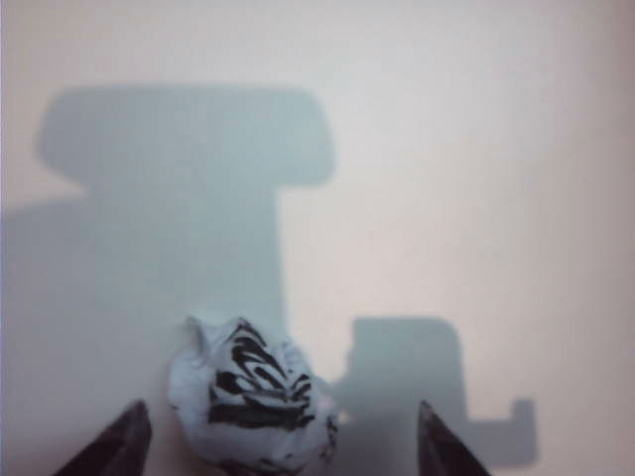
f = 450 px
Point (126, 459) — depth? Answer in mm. 84 mm
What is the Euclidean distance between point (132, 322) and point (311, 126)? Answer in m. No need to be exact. 0.08 m
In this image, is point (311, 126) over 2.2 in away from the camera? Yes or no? Yes
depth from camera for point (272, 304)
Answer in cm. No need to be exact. 13 cm
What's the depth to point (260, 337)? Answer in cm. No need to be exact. 13 cm
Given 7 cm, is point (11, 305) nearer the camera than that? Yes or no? No
